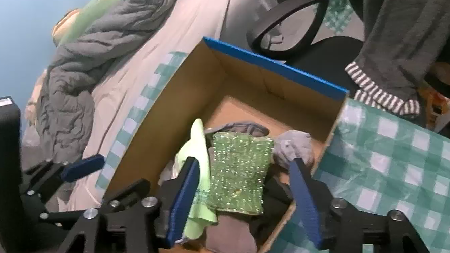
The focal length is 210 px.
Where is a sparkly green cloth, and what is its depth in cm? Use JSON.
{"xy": [241, 162], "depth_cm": 26.1}
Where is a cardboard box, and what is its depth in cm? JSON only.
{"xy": [222, 83], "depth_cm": 38.9}
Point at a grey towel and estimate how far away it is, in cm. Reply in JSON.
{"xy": [406, 3], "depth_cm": 33.7}
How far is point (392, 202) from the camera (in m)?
0.232
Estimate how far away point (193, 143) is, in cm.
30.2
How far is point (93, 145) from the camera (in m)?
0.795
